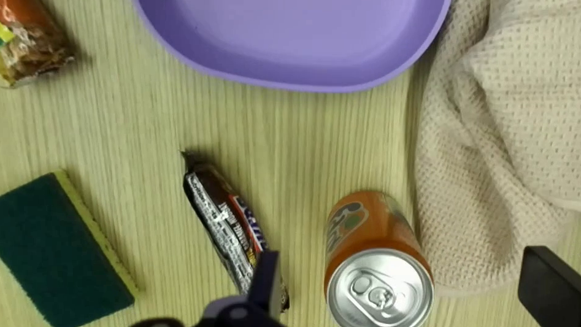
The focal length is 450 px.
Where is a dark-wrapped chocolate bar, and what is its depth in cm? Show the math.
Pixel: (232, 226)
Opposite edges: (205, 228), (246, 205)
Size in pixels = √((246 - 205)² + (228 - 205)²) = 47 px
Actual size ≈ 3.1 cm
Distance from the camera = focal length × actual size / size in pixels = 450 × 3.1 / 47 = 29.7 cm
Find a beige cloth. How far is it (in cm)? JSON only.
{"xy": [489, 142], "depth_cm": 26.4}
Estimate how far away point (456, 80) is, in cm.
24.0
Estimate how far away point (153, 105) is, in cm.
30.1
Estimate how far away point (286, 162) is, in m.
0.310
